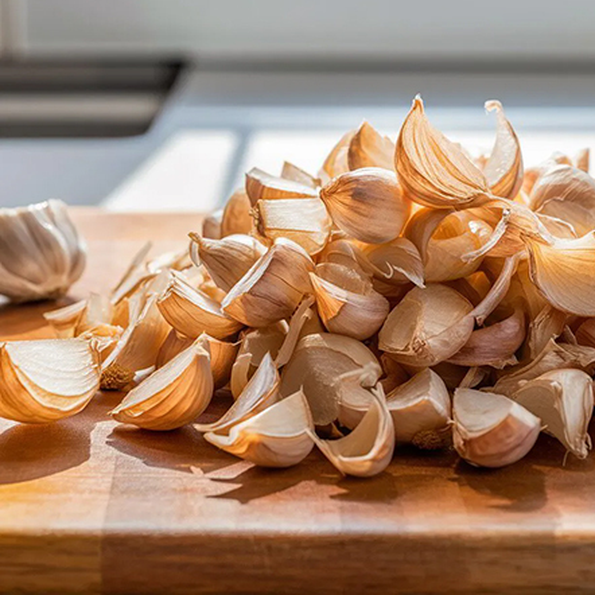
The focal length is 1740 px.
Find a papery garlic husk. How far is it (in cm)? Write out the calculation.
Pixel: (271, 435)
Endpoints: (213, 444), (312, 423)
Apparent size = sqrt((312 - 213)^2 + (444 - 423)^2) = 101 px
Real size ≈ 2.8 cm
Depth = focal length * real size / apparent size = 1740 * 2.8 / 101 = 48.2 cm
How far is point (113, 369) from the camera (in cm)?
54.3
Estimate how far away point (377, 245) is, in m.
0.523
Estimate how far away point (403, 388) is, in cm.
50.3
